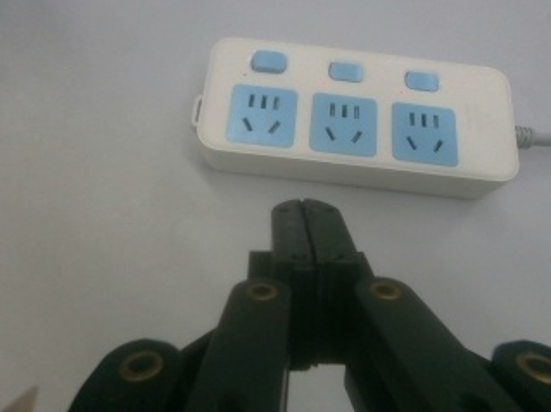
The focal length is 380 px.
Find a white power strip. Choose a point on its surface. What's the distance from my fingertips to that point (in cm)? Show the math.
Where the fingertips would meet: at (298, 226), depth ≈ 11.2 cm
White power strip: at (316, 114), depth ≈ 19.5 cm
Ahead = object depth - fingertip depth = 19.5 - 11.2 = 8.3 cm
Right of the fingertips ≈ 1.6 cm
Down from the fingertips ≈ -5.4 cm
Total distance = √(ahead² + right² + down²) = √(8.3² + 1.6² + (-5.4)²) = 10.0 cm
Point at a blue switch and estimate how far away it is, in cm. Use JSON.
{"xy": [268, 61], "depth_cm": 20.2}
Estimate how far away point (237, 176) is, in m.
0.213
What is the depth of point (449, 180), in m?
0.194
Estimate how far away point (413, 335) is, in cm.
6.1
